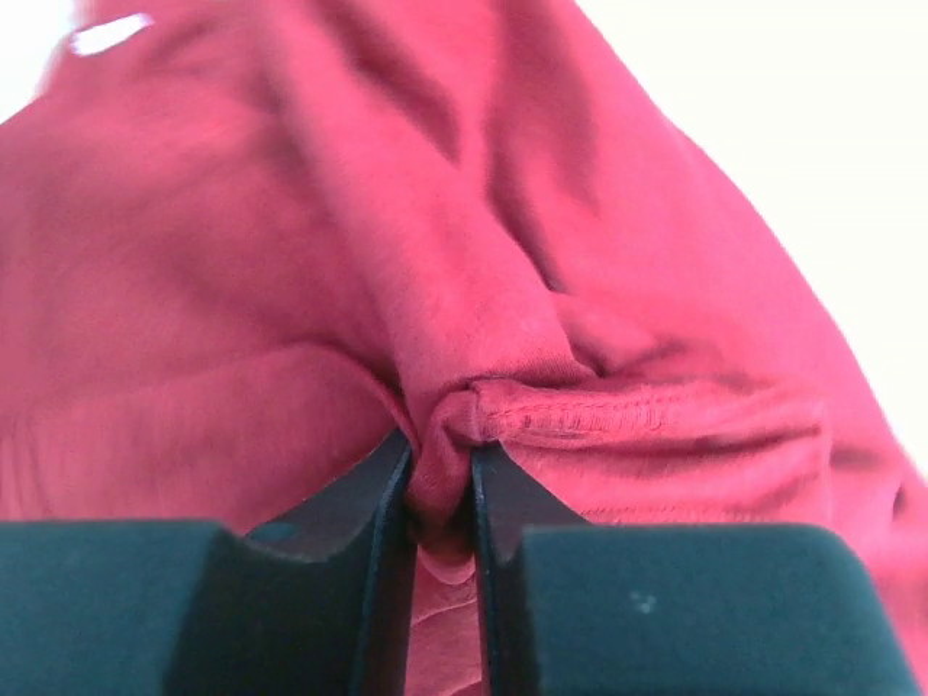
Q1. In the picture, is moving to the small white sewn-in label at (94, 39) from the centre a move away from or towards the left edge?
A1. towards

Q2. Suppose the picture is rotated 270 degrees counterclockwise. Is the red cloth at (305, 225) then in the top or bottom half?
A2. top

Q3. To drag the red cloth at (305, 225) away from the centre of the photo, which way should it be pulled, left or right?
A3. left

